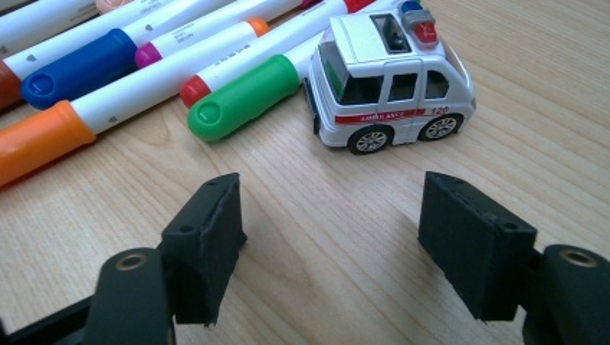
Q1. Tell me how far into the scene the spot at pixel x=331, y=63 sits, measured from the camera. Answer in centimetres. Roughly is fine.
A1. 11 centimetres

Q2. Which is the more faraway one, the spot at pixel x=321, y=180 or the spot at pixel x=138, y=16?
A2. the spot at pixel x=138, y=16

Q3. What depth would a depth sensor at the camera report for the ambulance at x=392, y=79? Answer in centimetres. Roughly is fine.
A3. 10 centimetres

Q4. depth from camera for the spot at pixel x=486, y=63
Answer in centimetres. Roughly is fine.
A4. 15 centimetres

